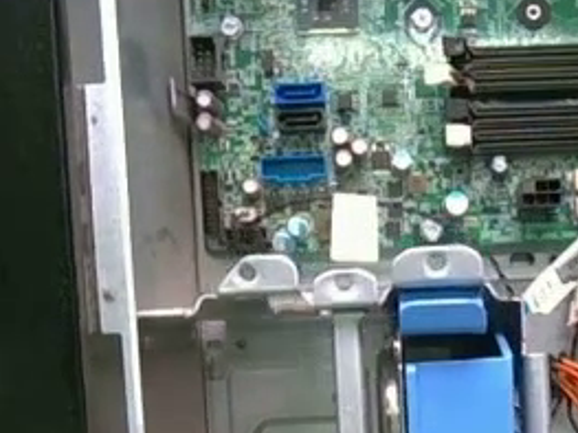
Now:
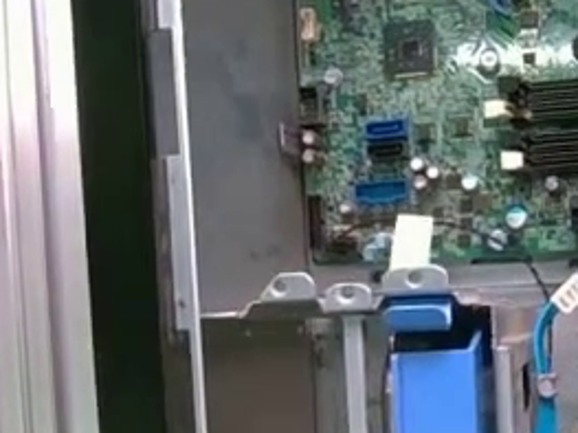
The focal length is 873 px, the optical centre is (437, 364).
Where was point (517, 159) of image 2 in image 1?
[465, 134]
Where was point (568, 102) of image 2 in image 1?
[515, 72]
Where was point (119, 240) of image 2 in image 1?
[15, 201]
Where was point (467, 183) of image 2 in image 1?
[398, 162]
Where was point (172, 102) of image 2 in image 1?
[94, 6]
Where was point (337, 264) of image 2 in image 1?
[236, 255]
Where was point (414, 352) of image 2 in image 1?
[434, 361]
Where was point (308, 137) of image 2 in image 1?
[204, 98]
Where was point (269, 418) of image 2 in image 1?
out of view
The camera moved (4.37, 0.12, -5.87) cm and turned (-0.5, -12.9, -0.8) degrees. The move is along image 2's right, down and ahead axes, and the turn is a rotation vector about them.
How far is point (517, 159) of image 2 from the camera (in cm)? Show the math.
Match in image 1: (465, 134)
Lens distortion: small
With the camera's turn undone = (465, 134) rotated by (0.5, 12.9, 0.8) degrees = (670, 120)
Parallax in x = 670 - 517 = 153 px
Pixels from centre = 670 - 437 = 233 px
Depth = (focal length * move right - pixels from centre * move ahead) / parallax = (873 * 4.37 - 233 * (-5.87)) / 153 = (3815.01 - (-1367.71)) / 153 = 5182.72 / 153 = 33.9 cm
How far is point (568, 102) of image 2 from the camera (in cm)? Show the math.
Match in image 1: (515, 72)
Lens distortion: small
With the camera's turn undone = (515, 72) rotated by (0.5, 12.9, 0.8) degrees = (726, 52)
Parallax in x = 726 - 568 = 158 px
Pixels from centre = 726 - 437 = 289 px
Depth = (focal length * move right - pixels from centre * move ahead) / parallax = (873 * 4.37 - 289 * (-5.87)) / 158 = (3815.01 - (-1696.43)) / 158 = 5511.44 / 158 = 34.9 cm
